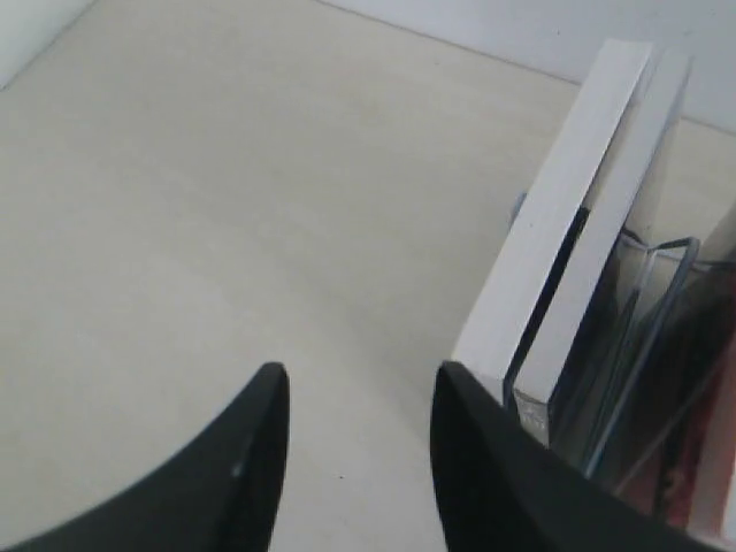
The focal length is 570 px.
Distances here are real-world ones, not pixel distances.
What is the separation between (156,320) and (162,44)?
1.085 feet

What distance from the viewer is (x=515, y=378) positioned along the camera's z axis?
171 mm

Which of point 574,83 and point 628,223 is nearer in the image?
point 628,223

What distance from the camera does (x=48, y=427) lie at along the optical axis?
1.428 feet

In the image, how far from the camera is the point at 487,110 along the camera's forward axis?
48.4 centimetres

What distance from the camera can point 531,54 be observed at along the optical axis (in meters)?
0.479

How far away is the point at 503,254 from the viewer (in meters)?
0.190

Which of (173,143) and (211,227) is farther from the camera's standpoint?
(173,143)

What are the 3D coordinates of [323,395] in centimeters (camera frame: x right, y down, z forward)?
(-3.0, 10.0, 40.0)

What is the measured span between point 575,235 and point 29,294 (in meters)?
0.479

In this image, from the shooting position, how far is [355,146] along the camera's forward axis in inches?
19.62

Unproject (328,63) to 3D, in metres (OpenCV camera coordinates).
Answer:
(-0.037, -0.184, 0.554)

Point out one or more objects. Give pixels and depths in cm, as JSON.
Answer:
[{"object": "end books", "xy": [574, 196], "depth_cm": 19.6}]

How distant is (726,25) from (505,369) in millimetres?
316

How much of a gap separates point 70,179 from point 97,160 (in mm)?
31

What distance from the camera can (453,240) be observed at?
0.434 m

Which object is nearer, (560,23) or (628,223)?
(628,223)

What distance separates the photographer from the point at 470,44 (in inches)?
20.23
